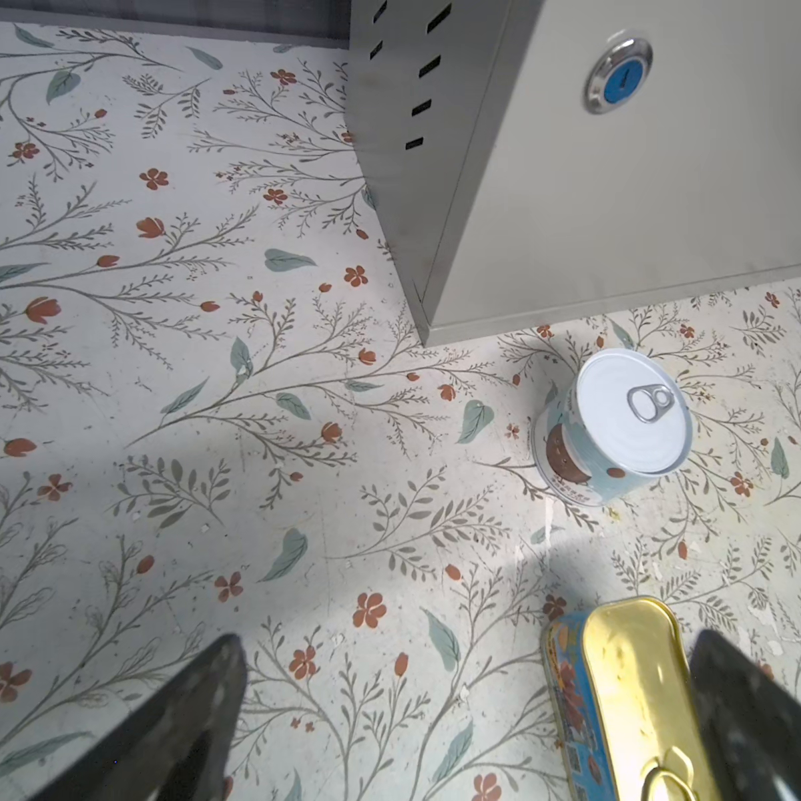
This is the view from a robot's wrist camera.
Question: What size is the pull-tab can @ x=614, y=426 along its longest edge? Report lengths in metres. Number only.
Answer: 0.095

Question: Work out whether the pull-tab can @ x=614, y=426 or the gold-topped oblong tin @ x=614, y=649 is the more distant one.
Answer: pull-tab can

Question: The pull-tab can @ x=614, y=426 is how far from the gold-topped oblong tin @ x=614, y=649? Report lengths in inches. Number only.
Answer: 4.0

